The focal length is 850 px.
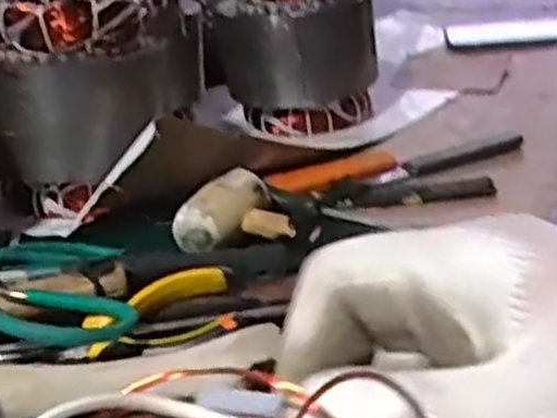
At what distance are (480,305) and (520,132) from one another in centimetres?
64.4

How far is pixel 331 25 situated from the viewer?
79.8cm

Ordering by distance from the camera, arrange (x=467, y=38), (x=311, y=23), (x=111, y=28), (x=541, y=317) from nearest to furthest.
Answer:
1. (x=541, y=317)
2. (x=111, y=28)
3. (x=311, y=23)
4. (x=467, y=38)

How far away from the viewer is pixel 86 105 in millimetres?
644

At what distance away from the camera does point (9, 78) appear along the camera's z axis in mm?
631

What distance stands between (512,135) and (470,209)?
0.15 meters

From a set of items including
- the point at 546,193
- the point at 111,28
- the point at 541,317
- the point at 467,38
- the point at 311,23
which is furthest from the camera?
the point at 467,38

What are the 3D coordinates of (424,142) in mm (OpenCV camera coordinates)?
(139, -63, 800)

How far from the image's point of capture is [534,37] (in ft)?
3.56

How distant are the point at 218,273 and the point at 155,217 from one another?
14.4 centimetres

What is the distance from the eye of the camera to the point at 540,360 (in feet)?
0.59

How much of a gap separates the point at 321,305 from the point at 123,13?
0.49 meters

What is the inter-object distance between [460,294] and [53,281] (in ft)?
1.18

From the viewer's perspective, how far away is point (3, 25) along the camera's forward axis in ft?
2.03

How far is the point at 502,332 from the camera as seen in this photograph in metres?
0.19

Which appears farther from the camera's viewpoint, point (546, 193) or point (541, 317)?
point (546, 193)

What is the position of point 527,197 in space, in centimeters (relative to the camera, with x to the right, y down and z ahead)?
(20.6, -0.9, 70.1)

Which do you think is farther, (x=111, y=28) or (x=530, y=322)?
(x=111, y=28)

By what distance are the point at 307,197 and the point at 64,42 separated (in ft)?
0.71

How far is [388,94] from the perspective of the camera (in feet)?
3.06

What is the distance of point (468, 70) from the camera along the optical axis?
0.99 metres

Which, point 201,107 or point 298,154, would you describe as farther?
point 201,107

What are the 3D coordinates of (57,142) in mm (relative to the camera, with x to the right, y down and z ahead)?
(-168, -51, 645)
